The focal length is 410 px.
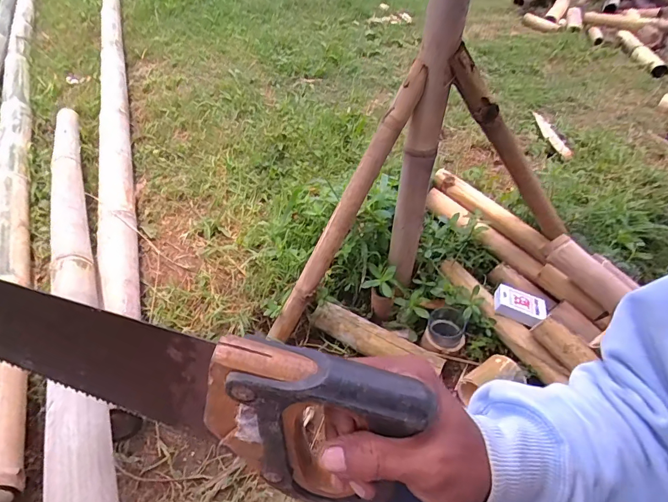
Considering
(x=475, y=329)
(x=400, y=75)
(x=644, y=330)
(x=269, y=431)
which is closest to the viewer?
(x=269, y=431)

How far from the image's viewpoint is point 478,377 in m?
0.714

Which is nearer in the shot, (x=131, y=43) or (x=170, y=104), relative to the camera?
(x=170, y=104)

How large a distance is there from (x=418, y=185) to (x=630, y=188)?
712 millimetres

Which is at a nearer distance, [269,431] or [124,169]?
[269,431]

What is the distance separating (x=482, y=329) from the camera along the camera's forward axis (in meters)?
0.824

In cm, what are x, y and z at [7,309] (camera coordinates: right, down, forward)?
(-18.4, 3.3, 22.9)

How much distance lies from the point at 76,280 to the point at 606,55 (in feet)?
6.261

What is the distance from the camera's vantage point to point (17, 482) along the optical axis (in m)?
0.580

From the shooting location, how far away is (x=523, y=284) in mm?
898

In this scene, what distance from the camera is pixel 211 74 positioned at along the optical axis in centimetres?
150.1

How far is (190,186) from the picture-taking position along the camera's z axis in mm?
1054

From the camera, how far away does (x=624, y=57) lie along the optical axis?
5.149 feet

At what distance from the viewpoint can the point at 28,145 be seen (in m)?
1.169

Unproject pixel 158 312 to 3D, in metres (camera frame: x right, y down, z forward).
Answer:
(-0.360, 0.126, 0.829)

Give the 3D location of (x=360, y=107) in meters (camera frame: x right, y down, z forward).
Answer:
(0.088, -0.477, 1.358)

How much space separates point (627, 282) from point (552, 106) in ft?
2.706

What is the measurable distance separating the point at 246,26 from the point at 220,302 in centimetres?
149.4

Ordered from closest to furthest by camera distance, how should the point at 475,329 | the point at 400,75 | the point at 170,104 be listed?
the point at 475,329 < the point at 170,104 < the point at 400,75

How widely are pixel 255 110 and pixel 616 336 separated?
1.246 meters

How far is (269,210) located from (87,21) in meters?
1.660

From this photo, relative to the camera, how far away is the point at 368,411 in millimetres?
218

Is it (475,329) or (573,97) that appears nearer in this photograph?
(475,329)
